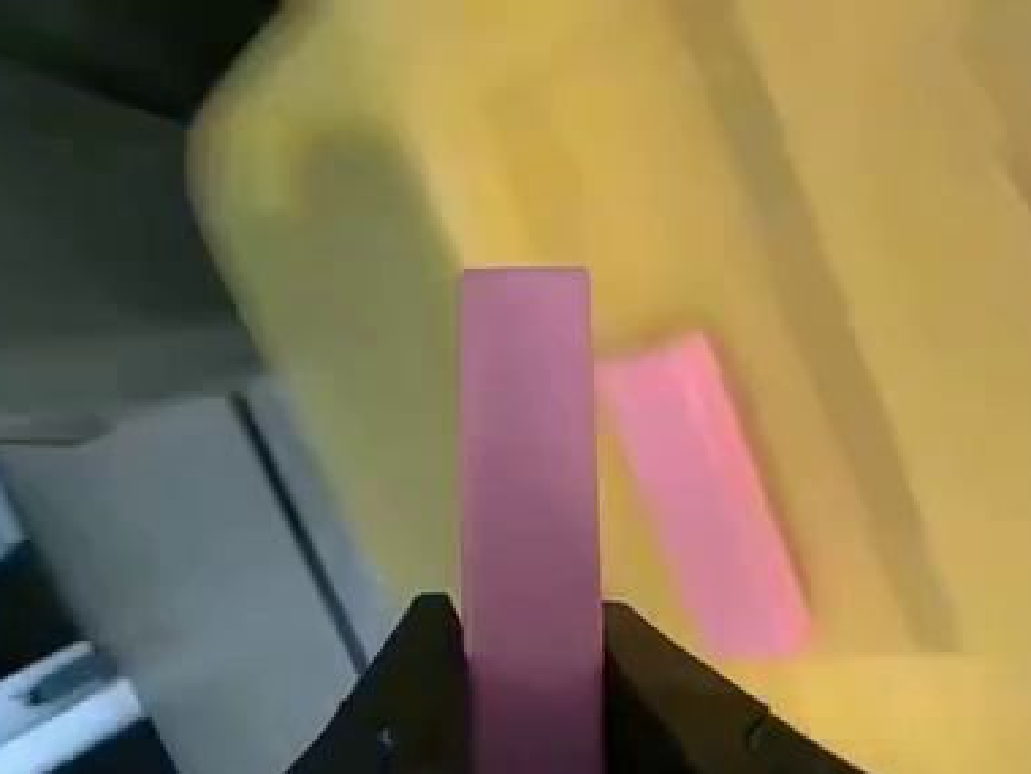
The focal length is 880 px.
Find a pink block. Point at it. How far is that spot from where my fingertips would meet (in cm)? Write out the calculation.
Where the fingertips would meet: pixel (567, 640), depth ≈ 10.9 cm
Pink block: pixel (527, 433), depth ≈ 8.6 cm
Forward = object depth − fingertip depth = 8.6 − 10.9 = -2.3 cm
Right of the fingertips ≈ -0.6 cm
Down from the fingertips ≈ -2.4 cm
Distance = √(forward² + right² + down²) = √((-2.3)² + (-0.6)² + (-2.4)²) = 3.4 cm
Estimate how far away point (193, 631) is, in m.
1.672
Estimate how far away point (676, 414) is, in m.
0.195
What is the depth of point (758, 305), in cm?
18.2
